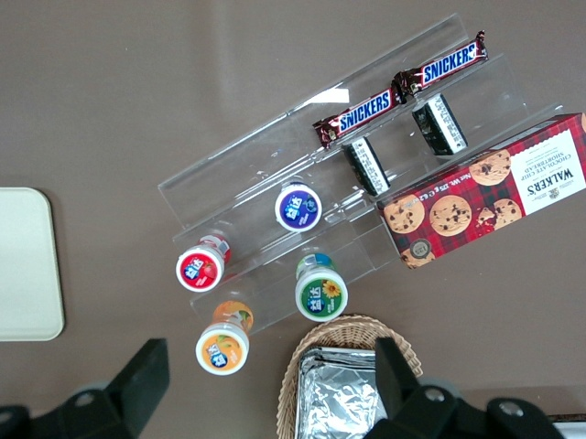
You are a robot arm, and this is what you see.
Q: For this image, determine the depth of the surface at <296, 384>. Round it.
A: Depth: 60 cm.
Q: Which object has the greater depth, the surface at <452, 129> or the surface at <414, 312>?
A: The surface at <414, 312> is deeper.
Q: How far off is the surface at <203, 227> from whoever took this picture? Round it.
A: It's 56 cm away.
Q: what depth is the surface at <273, 32> at
Round it.
A: 53 cm, roughly.
Q: What's the distance from my viewpoint to the surface at <92, 270>? Round it.
A: About 59 cm from the camera.
Q: Say the depth of the surface at <269, 50>. Round it.
A: Maybe 54 cm.
Q: How far would I have to move to get from the surface at <296, 384> to the surface at <203, 227> in a straight line? Round it.
A: Around 30 cm, point to point.
Q: Work out how far the surface at <452, 129> is from the surface at <269, 50>. Round it.
A: Estimated: 29 cm.
